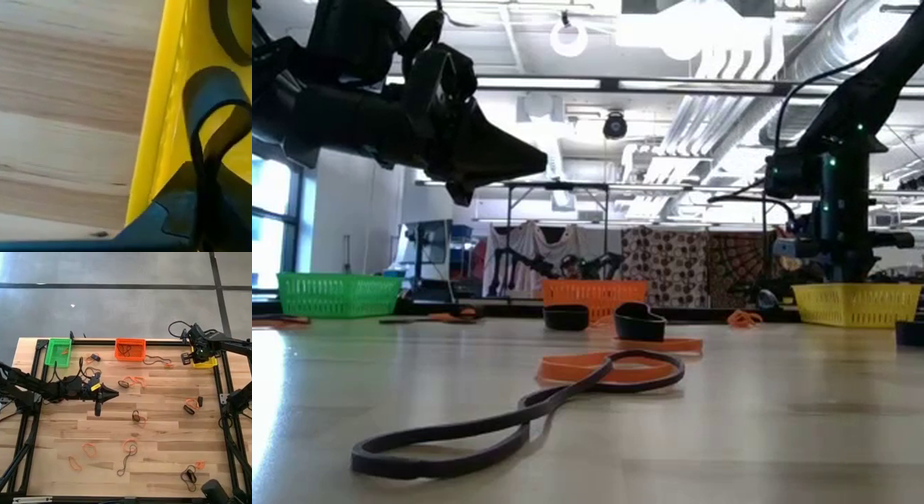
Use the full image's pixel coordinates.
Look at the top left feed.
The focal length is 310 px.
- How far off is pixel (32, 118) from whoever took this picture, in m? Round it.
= 0.14
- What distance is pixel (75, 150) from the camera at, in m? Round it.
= 0.14
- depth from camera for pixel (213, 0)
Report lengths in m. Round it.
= 0.12
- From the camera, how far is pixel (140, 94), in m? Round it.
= 0.13
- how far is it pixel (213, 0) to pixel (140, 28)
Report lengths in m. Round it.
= 0.03
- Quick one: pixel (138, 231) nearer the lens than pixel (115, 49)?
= yes
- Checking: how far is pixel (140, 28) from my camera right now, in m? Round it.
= 0.13
